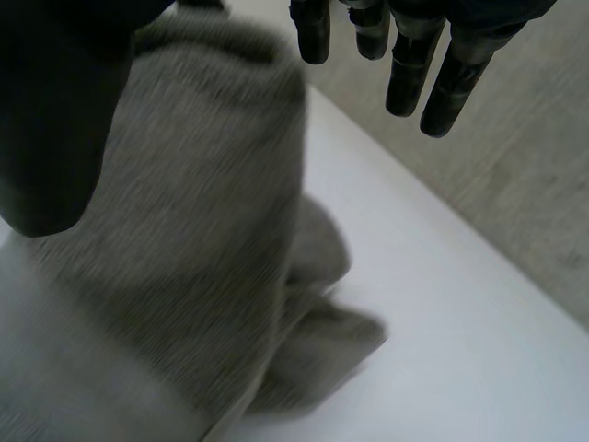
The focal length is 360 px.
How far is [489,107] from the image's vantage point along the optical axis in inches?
26.44

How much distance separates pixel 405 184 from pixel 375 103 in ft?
0.770

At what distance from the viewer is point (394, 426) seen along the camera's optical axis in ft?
1.095

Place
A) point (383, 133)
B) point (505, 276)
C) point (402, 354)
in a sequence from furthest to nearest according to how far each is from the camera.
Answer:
point (383, 133) > point (505, 276) > point (402, 354)

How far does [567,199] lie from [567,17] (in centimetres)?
29.6

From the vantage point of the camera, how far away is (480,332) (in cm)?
46.6

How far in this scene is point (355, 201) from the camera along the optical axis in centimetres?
57.9

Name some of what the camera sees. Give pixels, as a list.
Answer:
- towel (185,239)

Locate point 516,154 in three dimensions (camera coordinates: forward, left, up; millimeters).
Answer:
(643, -403, 114)

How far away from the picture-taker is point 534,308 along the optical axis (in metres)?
0.565

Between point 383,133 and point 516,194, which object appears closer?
point 516,194

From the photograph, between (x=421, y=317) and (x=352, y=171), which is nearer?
(x=421, y=317)

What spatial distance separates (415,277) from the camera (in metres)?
0.500

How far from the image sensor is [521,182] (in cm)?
63.9

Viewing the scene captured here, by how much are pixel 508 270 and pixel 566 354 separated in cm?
15.8

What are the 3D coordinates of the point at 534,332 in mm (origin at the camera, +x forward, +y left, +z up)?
(509, -344, -163)

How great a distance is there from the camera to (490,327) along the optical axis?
48.1 centimetres

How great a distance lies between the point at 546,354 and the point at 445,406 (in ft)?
0.710
